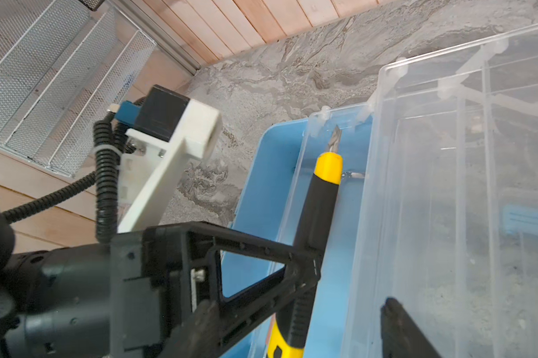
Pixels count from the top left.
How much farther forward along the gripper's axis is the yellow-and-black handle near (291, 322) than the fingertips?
around 46 millimeters
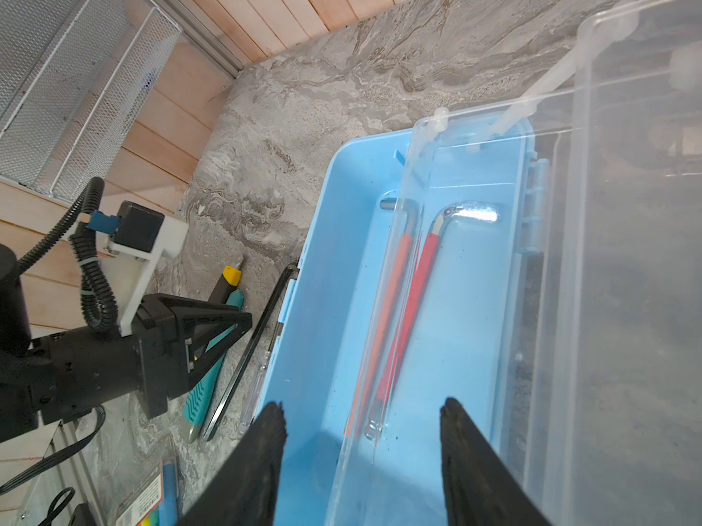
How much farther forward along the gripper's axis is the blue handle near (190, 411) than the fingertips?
around 175 millimeters
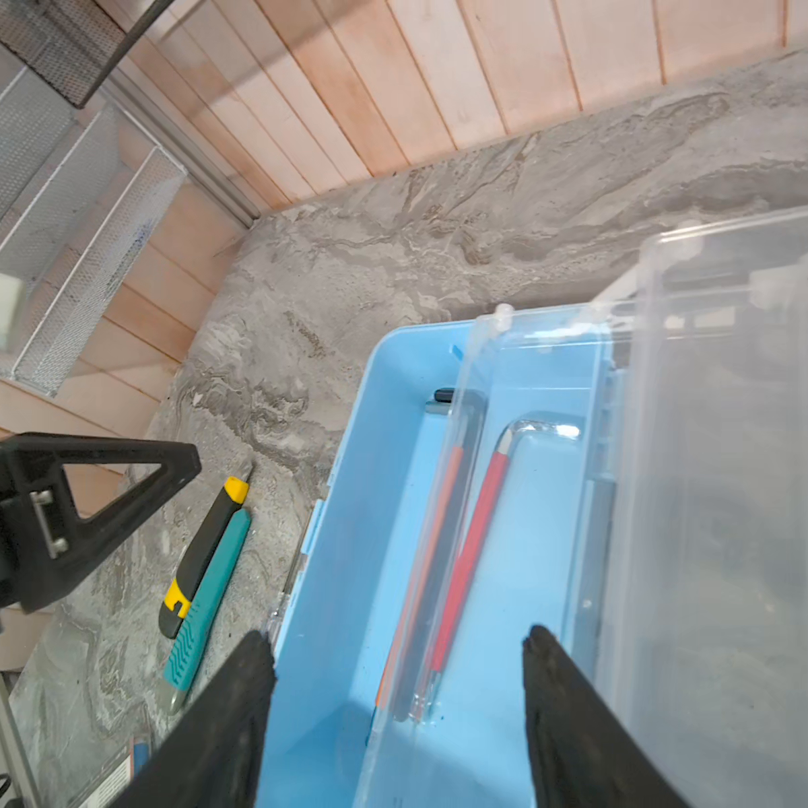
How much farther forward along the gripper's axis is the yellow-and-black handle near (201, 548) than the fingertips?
around 265 millimeters
